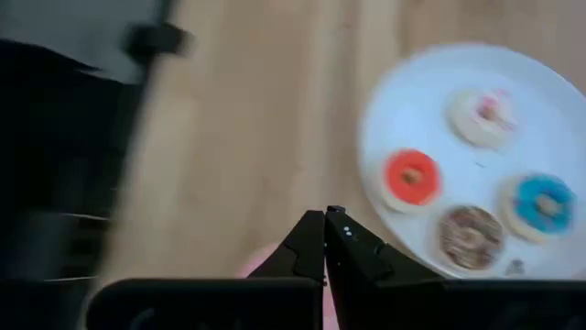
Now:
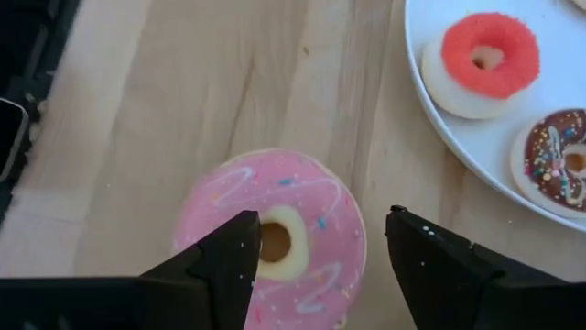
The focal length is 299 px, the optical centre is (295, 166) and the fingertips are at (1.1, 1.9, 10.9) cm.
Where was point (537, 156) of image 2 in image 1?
[445, 237]
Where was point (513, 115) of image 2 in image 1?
[430, 209]
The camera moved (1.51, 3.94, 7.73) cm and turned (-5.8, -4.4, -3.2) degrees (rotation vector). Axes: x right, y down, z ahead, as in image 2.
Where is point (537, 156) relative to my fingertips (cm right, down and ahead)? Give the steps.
Match in image 1: (445, 237)
Lens distortion: small
Corrected for the turn = (445, 237) rotated by (5.8, 4.4, 3.2) degrees = (468, 217)
Shift in x = 468 - 537 = -69 px
Pixels from centre = 468 - 295 = 173 px
Depth = (focal length · move right - pixels from centre · move ahead) / shift = (299 · 1.51 - 173 · 7.73) / (-69) = (451.49 - 1337.29) / (-69) = -885.8 / (-69) = 12.8 cm
Right of the camera ≈ 10.5 cm
Down from the camera ≈ -0.5 cm
From the fingertips = (right, down, depth) - fingertips = (10.5, -0.5, 12.8) - (1.1, 1.9, 10.9) = (9.4, -2.4, 1.9) cm
Between the fingers? no
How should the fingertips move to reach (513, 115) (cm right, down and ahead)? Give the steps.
Match in image 1: (430, 209)
Lens distortion: small
Corrected for the turn = (430, 209) rotated by (5.8, 4.4, 3.2) degrees = (455, 188)
Shift in y = 188 - 115 = 73 px
Pixels from centre = 188 - 166 = 22 px
Depth = (focal length · move down - pixels from centre · move ahead) / shift = (299 · 3.94 - 22 · 7.73) / 73 = (1178.06 - 170.06) / 73 = 1008 / 73 = 13.8 cm
Right of the camera = (x - centre x) · depth / focal length = (513 - 295) · 13.8 / 299 = 10.1 cm
Down from the camera = (y - centre y) · depth / focal length = (115 - 166) · 13.8 / 299 = -2.4 cm
From the fingertips = (right, down, depth) - fingertips = (10.1, -2.4, 13.8) - (1.1, 1.9, 10.9) = (9.0, -4.3, 2.9) cm
Between the fingers? no
